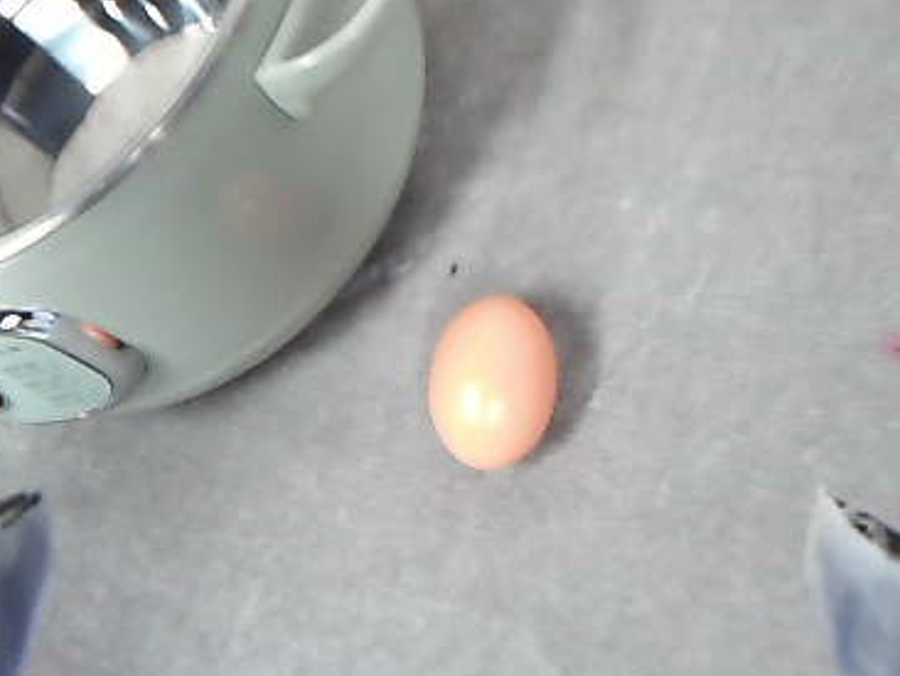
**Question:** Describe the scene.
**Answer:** A brownish-orange egg lies on a grey, fabric-like surface. To its upper left is part of a pale green appliance with a shiny metal interior, a handle and a control panel. The tips of two gripper fingers show at the lower left and right edges.

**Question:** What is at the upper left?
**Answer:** It is a pale green, pot-like appliance with a shiny metal interior.

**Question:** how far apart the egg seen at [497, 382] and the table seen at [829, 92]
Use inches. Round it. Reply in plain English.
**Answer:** Measured point to point, the egg seen at [497, 382] and the table seen at [829, 92] are 6 inches apart.

